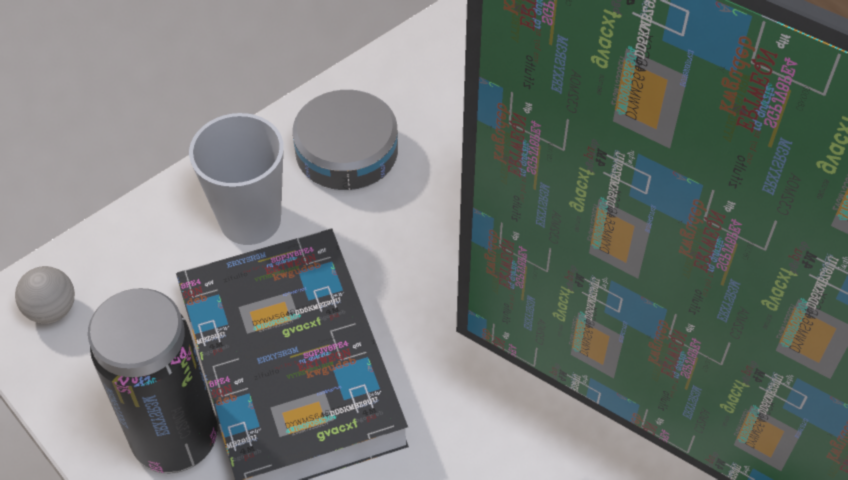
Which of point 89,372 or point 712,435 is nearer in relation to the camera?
point 712,435

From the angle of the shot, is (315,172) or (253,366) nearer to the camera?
(253,366)

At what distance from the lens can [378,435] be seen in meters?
0.86

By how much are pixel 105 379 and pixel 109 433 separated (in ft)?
0.44

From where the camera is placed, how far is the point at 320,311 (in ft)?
3.03

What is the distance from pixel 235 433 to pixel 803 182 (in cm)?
46.0

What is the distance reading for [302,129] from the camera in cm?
101.8

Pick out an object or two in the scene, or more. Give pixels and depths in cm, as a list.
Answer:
- cup [239,161]: 99.0 cm
- can [345,139]: 101.2 cm

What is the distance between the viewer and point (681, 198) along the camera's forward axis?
1.988ft

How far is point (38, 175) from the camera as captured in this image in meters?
2.02

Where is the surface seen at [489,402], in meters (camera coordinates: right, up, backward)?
(0.047, -0.117, -0.915)

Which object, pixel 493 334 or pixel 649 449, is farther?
pixel 649 449

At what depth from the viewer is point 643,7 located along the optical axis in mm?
531

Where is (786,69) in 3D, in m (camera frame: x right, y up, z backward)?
(0.146, 0.069, -0.510)

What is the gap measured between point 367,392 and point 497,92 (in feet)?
1.05

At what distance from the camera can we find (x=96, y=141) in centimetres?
205.9

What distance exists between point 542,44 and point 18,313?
54.2cm

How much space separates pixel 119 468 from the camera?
0.89 metres
